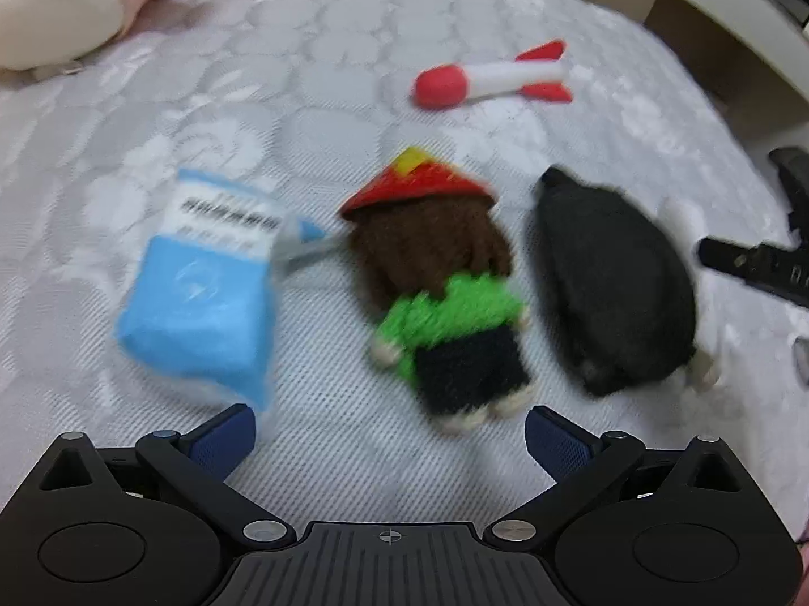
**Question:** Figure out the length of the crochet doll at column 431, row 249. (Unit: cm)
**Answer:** 13.1 centimetres.

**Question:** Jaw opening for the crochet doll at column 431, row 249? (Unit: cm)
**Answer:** 6.4 centimetres.

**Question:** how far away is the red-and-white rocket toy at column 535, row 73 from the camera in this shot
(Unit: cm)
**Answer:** 32.0 centimetres.

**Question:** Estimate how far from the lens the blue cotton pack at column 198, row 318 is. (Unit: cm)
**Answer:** 15.5 centimetres.

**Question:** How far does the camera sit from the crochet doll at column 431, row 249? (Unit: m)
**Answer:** 0.182 metres.

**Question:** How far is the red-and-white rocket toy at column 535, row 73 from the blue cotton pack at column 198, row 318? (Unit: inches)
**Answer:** 13.3 inches.

